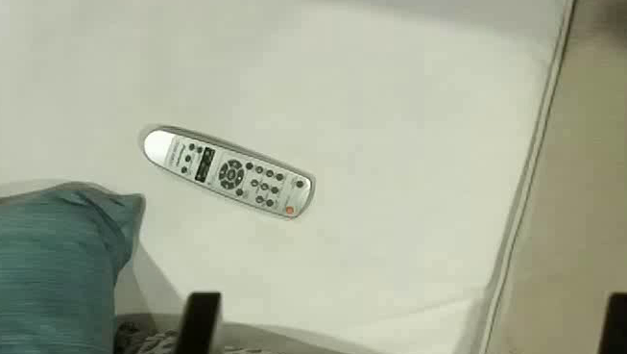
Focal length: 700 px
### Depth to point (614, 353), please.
15.5 cm

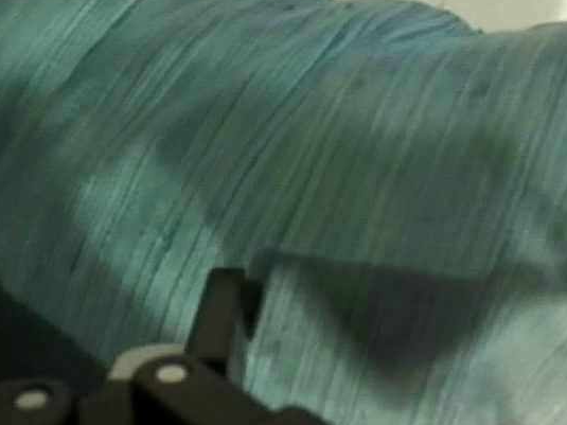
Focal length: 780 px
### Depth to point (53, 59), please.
20.8 cm

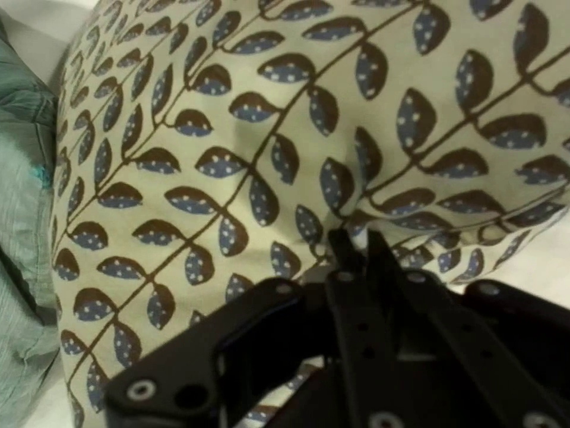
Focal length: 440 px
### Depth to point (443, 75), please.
13.4 cm

